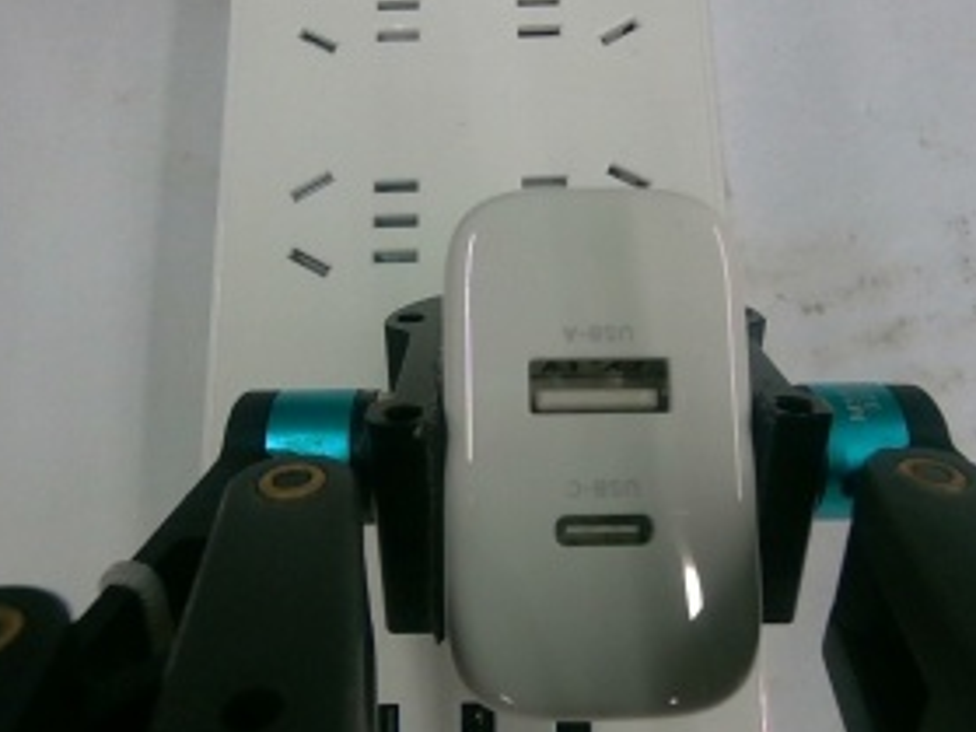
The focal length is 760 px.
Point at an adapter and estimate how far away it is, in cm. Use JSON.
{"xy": [603, 548], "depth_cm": 8.3}
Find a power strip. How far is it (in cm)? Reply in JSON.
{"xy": [428, 96], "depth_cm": 13.3}
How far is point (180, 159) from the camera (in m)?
0.16
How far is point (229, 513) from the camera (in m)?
0.07
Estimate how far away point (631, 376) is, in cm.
8.6
